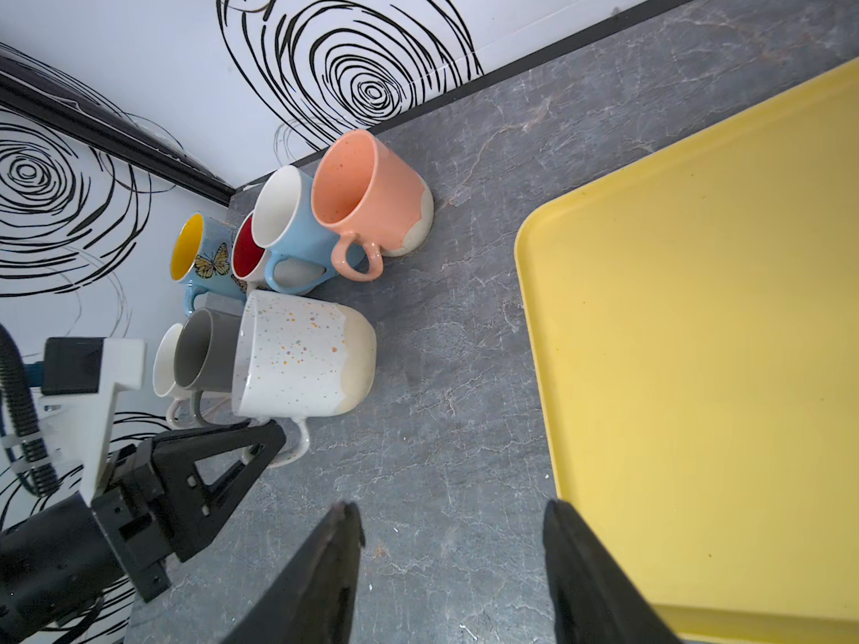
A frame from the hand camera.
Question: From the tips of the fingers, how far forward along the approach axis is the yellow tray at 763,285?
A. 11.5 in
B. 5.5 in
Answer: B.

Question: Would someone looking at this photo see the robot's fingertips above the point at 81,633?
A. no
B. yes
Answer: B.

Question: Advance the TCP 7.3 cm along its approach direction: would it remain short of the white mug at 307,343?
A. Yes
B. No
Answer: A.

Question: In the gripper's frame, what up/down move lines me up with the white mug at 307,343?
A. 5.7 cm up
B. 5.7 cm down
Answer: B.

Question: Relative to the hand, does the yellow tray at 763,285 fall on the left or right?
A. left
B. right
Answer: B.

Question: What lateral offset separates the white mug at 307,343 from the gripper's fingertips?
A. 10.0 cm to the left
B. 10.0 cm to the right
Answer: A.

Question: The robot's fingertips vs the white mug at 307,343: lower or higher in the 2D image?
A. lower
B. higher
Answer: A.

